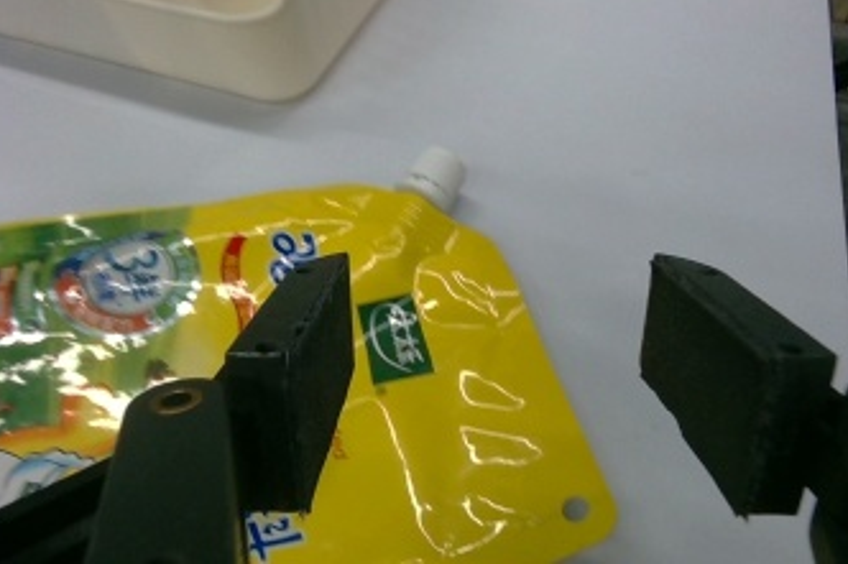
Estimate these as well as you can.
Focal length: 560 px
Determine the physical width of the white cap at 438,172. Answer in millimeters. 18 millimeters
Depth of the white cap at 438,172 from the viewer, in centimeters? 20 centimeters
